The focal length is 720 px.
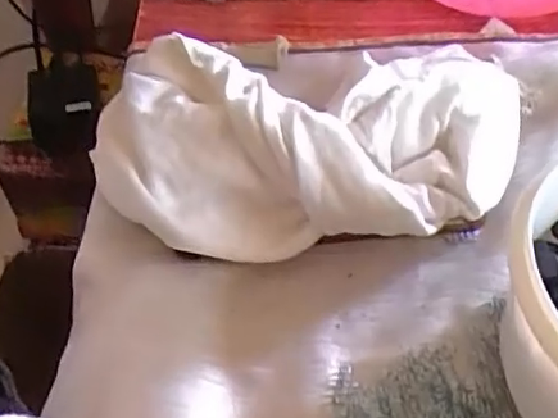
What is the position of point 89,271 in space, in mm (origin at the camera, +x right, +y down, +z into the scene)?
(-97, 32, 368)

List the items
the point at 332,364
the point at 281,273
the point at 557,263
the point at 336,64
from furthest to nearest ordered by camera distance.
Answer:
the point at 336,64
the point at 281,273
the point at 332,364
the point at 557,263

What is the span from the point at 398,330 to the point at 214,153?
126 mm

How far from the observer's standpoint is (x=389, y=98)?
1.141 feet

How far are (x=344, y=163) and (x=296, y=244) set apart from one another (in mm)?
51

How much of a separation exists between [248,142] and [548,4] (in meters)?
0.274

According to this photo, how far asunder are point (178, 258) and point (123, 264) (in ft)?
0.091

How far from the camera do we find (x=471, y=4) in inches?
20.01

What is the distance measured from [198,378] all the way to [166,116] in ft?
0.451

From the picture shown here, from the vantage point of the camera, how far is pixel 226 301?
0.358 meters

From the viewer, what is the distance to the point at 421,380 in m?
0.320

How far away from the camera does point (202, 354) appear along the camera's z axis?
13.25 inches

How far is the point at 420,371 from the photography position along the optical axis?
32.2cm

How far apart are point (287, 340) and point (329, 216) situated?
2.47 inches

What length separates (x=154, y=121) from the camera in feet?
1.239

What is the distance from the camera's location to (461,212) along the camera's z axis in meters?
0.362

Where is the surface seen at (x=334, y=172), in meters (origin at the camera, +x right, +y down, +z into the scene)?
(0.026, -0.017, 0.337)

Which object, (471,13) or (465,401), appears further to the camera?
(471,13)

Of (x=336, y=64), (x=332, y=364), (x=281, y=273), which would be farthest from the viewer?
(x=336, y=64)

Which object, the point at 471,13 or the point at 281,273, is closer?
the point at 281,273

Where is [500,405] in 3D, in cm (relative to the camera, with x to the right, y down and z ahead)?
(9.7, 8.7, 31.6)

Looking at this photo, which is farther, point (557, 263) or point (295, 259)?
point (295, 259)

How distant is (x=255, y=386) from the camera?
33.2cm
